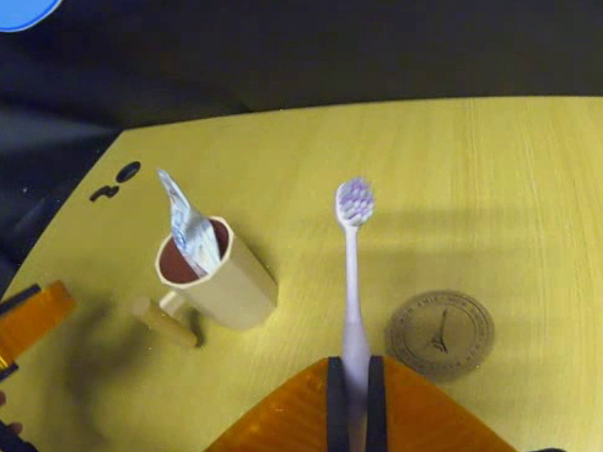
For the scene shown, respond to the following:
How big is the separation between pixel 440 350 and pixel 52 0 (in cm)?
64.3

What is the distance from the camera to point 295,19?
0.399m

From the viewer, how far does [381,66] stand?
17.91 inches

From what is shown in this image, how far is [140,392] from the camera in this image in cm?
35.2

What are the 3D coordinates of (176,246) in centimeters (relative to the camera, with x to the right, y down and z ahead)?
(-11.0, 2.2, 33.5)

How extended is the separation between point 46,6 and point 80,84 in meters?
0.197

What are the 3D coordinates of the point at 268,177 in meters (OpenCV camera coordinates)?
(-0.044, -0.072, 0.513)

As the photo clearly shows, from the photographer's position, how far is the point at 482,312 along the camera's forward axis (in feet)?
0.976

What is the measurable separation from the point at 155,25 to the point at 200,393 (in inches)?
19.20

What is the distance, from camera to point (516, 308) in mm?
287

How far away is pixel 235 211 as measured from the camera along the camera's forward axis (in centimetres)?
48.8

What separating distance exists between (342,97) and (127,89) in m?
0.355

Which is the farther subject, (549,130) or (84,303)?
(84,303)

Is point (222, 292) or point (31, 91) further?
point (31, 91)

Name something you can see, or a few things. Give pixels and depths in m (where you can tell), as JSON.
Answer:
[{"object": "round coaster", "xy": [441, 334], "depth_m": 0.300}, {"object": "white toothbrush", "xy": [353, 265], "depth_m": 0.165}, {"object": "cup", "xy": [221, 288], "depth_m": 0.306}, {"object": "toothpaste tube", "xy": [192, 224]}, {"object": "desktop", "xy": [596, 253], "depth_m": 0.283}]

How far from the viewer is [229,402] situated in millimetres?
320

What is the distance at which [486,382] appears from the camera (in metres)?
0.257

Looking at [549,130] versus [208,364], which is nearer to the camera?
[208,364]
